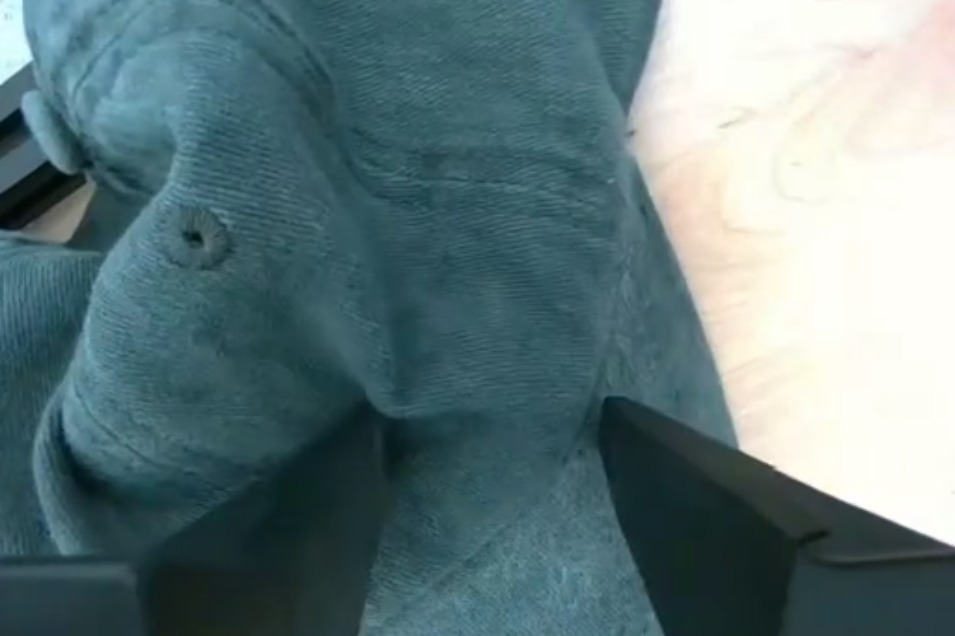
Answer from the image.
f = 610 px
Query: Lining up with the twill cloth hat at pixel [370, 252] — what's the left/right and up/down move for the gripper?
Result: 0.8 in to the left, then 1.3 in up
